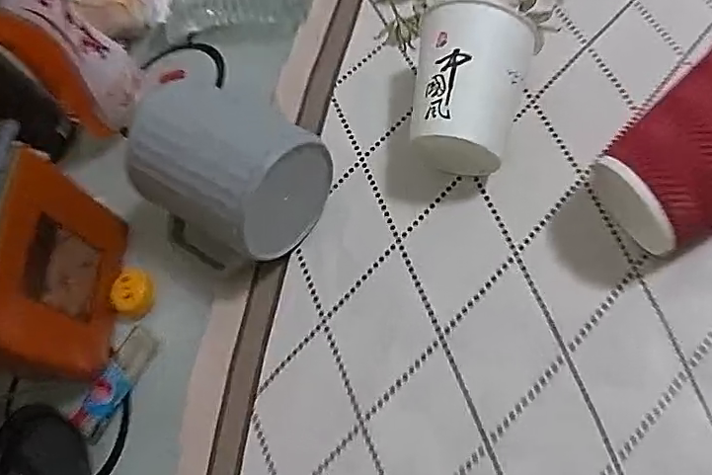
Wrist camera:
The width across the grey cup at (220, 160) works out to 3 inches.
